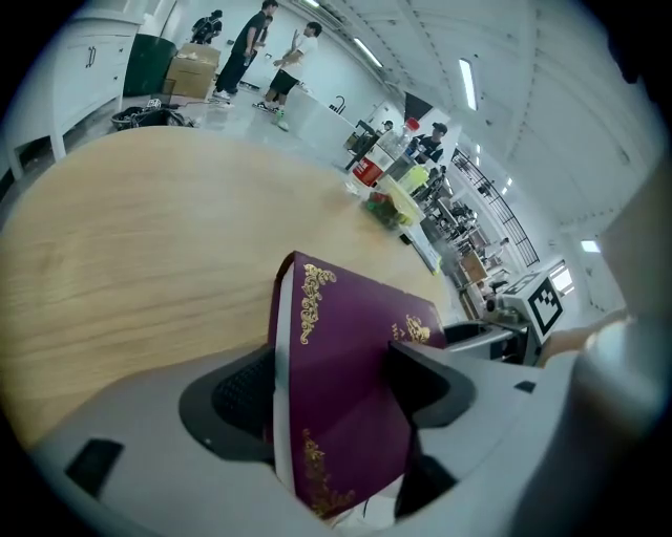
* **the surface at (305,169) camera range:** 291 millimeters
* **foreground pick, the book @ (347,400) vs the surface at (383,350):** the book @ (347,400)
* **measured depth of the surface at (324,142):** 2054 millimeters
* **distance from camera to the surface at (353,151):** 3395 millimeters
